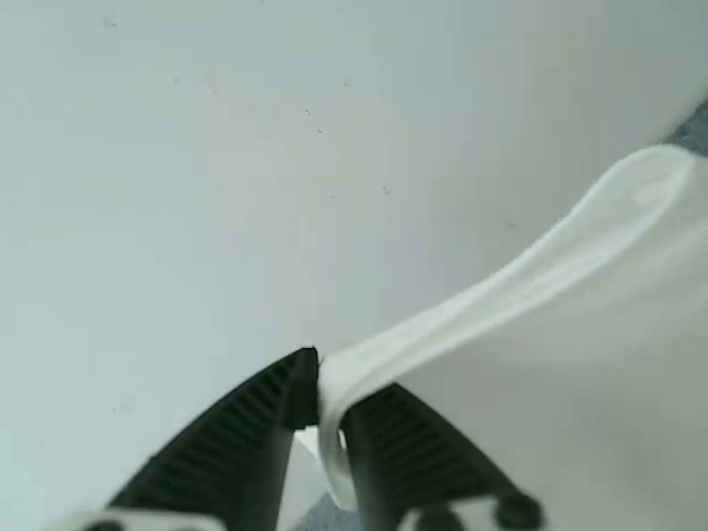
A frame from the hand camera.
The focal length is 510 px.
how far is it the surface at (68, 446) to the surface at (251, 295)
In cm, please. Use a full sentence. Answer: The vector from the surface at (68, 446) to the surface at (251, 295) has a length of 16.9 cm.
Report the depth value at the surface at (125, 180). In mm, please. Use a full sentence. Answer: The camera is separated from the surface at (125, 180) by 300 mm.
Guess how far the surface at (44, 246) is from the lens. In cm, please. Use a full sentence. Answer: From the viewpoint of this photo, the surface at (44, 246) is 30.7 cm away.
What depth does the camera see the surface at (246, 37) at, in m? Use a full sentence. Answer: In camera coordinates, the surface at (246, 37) has a depth of 0.285 m.
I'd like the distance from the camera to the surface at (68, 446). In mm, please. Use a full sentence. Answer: The distance between the lens and the surface at (68, 446) is 351 mm.
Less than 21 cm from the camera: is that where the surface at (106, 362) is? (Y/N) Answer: N
